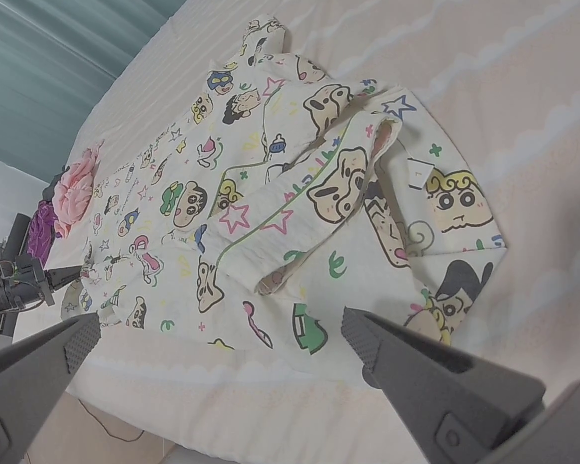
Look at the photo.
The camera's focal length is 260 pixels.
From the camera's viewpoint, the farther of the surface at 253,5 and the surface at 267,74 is the surface at 253,5.
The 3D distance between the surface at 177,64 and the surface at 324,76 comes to 49.6cm.
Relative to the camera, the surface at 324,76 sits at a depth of 22.1cm.
